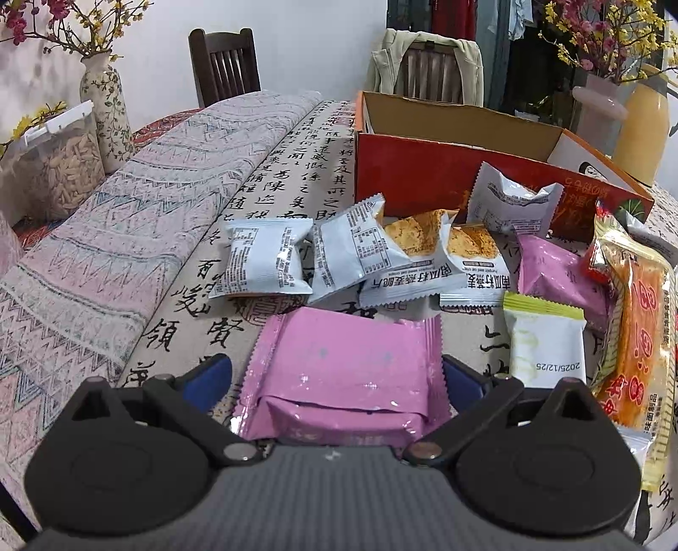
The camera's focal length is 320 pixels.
Prompt: Is it the green-topped white sachet seen at (546, 343) or the surface at (291, 139) that's farther from the camera?
Response: the surface at (291, 139)

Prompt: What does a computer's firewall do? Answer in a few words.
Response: Blocks unwanted network traffic.

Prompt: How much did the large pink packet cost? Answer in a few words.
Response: Can't tell from the photo.

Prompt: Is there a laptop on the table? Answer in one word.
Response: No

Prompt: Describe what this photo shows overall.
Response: A black gripper reaches over a table whose cloth is printed with Chinese characters, with a pink packet between its jaws. Several other wrapped packets lie around an open red cardboard box. Chairs and vases of flowers can be seen further back.

